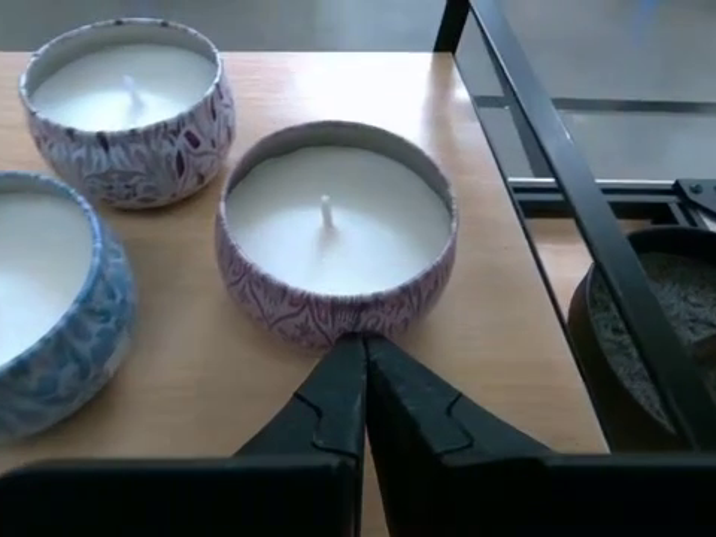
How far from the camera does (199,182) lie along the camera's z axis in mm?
142

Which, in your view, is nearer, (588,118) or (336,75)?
(336,75)

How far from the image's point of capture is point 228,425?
117 mm

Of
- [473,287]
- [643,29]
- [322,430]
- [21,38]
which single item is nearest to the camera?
[322,430]

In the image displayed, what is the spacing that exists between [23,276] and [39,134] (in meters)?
0.05

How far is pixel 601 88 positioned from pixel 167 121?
2030 millimetres

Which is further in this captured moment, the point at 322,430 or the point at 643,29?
the point at 643,29

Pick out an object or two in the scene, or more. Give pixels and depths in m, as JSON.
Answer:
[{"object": "pink-patterned candle tin", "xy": [336, 224], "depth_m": 0.122}]

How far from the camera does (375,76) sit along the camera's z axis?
0.21 m

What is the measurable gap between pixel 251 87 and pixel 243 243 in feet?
0.35

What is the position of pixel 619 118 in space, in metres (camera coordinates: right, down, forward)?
(0.886, -0.510, 1.700)

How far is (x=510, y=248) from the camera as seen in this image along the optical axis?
16.3cm

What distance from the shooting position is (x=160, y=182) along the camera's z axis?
0.13m

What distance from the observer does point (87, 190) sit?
5.17 inches

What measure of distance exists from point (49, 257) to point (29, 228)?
1.1 cm

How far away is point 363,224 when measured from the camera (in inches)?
4.85

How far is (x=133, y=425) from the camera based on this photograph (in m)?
0.12

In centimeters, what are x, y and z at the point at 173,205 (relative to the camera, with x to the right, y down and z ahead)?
(-6.0, -2.1, 15.3)
